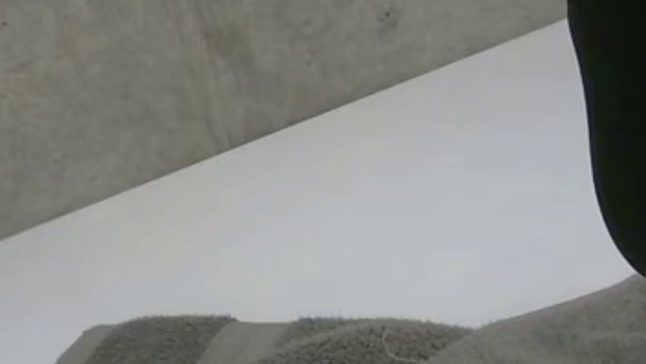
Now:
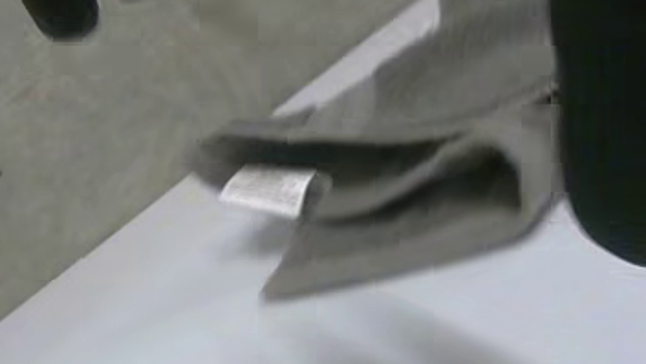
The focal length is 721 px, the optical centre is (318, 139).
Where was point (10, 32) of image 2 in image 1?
[27, 6]
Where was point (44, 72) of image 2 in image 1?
[48, 51]
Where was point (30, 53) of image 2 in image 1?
[40, 31]
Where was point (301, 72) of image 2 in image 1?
[280, 116]
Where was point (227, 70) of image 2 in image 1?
[215, 96]
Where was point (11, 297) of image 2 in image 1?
out of view
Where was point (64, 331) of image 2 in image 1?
out of view
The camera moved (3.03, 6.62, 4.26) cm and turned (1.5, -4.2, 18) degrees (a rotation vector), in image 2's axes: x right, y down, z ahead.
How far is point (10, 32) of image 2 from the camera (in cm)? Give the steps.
In image 1: (27, 6)
Lens distortion: small
Without the rotation = (27, 6) rotated by (-1.5, 4.2, -18) degrees = (64, 114)
Parallax in y = 114 - 32 = 82 px
Pixels from centre = 114 - 139 = -25 px
Depth = (focal length * move down - pixels from centre * move ahead) / parallax = (721 * 6.62 - (-25) * 4.26) / 82 = (4773.02 - (-106.5)) / 82 = 4879.52 / 82 = 59.5 cm
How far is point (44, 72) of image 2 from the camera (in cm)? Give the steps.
In image 1: (48, 51)
Lens distortion: small
Without the rotation = (48, 51) rotated by (-1.5, 4.2, -18) degrees = (96, 149)
Parallax in y = 149 - 72 = 77 px
Pixels from centre = 149 - 139 = 10 px
Depth = (focal length * move down - pixels from centre * move ahead) / parallax = (721 * 6.62 - 10 * 4.26) / 77 = (4773.02 - 42.6) / 77 = 4730.42 / 77 = 61.4 cm
